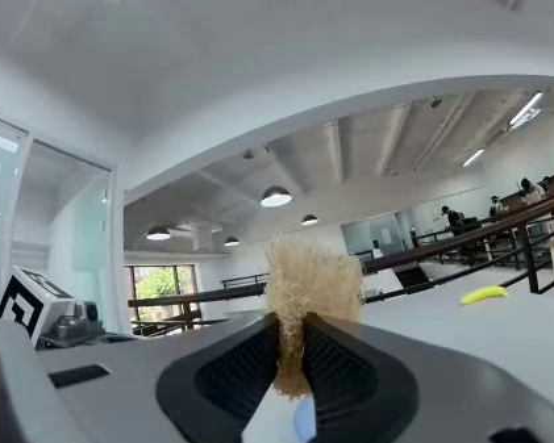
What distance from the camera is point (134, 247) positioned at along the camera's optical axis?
477.0cm

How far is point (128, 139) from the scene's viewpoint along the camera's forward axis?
213.0cm

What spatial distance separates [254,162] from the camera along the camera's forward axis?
4.677m

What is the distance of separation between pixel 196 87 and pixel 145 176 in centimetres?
117.9

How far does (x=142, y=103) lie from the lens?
2.326 m

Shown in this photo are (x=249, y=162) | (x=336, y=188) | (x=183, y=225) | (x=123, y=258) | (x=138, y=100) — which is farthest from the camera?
(x=336, y=188)

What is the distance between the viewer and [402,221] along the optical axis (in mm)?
5344

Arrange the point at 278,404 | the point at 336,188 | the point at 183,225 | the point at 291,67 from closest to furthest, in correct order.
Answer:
the point at 278,404, the point at 291,67, the point at 183,225, the point at 336,188

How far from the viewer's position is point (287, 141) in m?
4.294

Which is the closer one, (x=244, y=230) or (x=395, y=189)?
(x=395, y=189)

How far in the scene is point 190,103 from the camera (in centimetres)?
197.8

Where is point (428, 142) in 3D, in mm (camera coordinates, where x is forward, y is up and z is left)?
(4508, 2262, -4262)

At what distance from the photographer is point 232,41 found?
6.367 ft

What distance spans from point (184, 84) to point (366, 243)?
568.8cm

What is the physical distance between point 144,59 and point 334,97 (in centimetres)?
236.4

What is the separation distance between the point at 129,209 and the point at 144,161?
12.266ft

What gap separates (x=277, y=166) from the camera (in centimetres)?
498.2

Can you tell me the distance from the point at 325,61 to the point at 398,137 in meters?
3.929

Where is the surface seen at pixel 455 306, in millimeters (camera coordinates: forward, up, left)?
(584, -351, -710)

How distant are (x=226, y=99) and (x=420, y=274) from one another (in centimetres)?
676.5

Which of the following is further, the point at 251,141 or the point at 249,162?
the point at 249,162

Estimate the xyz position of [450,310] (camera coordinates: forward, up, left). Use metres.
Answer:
(0.575, -0.357, -0.670)

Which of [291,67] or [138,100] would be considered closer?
[291,67]
